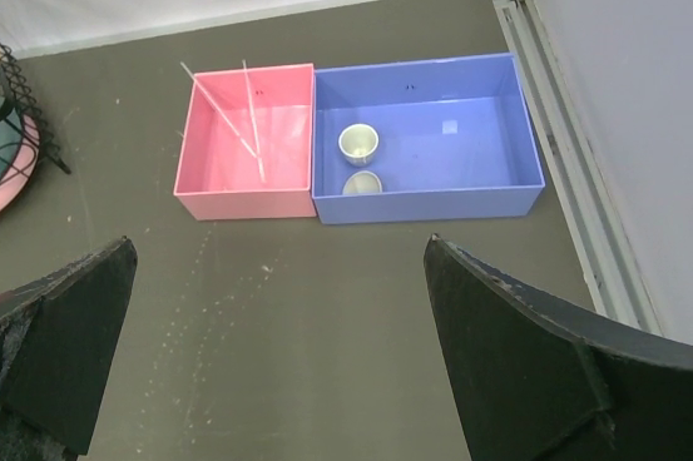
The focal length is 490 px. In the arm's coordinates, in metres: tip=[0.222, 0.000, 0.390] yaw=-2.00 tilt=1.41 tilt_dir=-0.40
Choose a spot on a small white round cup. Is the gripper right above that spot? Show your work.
Small white round cup: at (362, 182)
Going straight down, the gripper lands at: (354, 397)
Error right in the image: about 0.026 m
Error up in the image: about 0.225 m
Image right, in the arm's axes = (cos(yaw), sin(yaw)) = (cos(-2.00), sin(-2.00)) = (-0.416, -0.909)
Image up, in the arm's axes = (-sin(yaw), cos(yaw)) = (0.909, -0.416)
Move = error right * image right + error up * image up = 0.026 * (-0.416, -0.909) + 0.225 * (0.909, -0.416) = (0.194, -0.117) m
Target = tip + move = (0.222, 0.000) + (0.194, -0.117) = (0.416, -0.117) m
Length of the move = sqrt(0.194^2 + (-0.117)^2) = 0.227 m
Lined up (within 0.02 m)? 0.227 >= 0.02, so no
